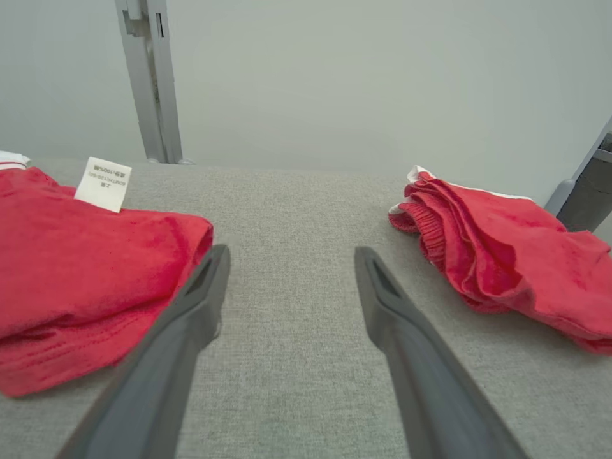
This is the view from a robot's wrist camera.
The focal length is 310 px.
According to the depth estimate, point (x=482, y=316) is 0.227 m from the camera.
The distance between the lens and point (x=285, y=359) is 0.176 m.
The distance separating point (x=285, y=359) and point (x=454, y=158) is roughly 0.704 m.
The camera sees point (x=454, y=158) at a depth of 0.742 m.
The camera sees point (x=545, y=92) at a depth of 0.675 m.
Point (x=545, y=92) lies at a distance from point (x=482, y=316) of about 0.680 m.
